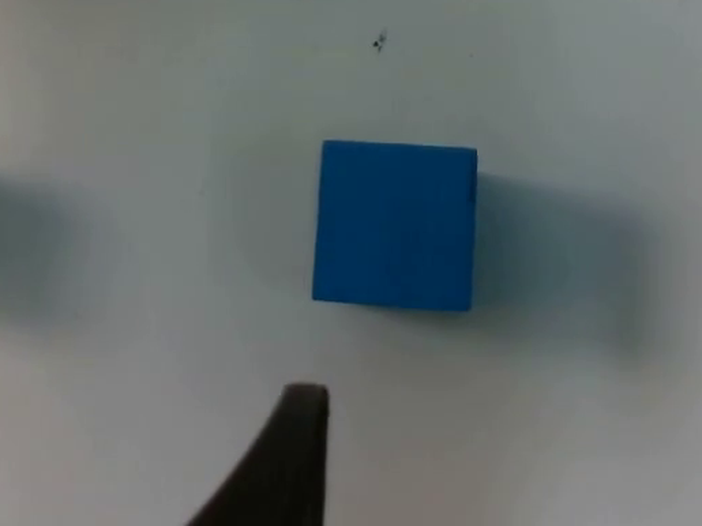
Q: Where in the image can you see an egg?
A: I can't tell, because I don't see any egg.
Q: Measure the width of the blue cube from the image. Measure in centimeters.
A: 4.9 cm
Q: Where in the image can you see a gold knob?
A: I can't tell, because I don't see any gold knob.
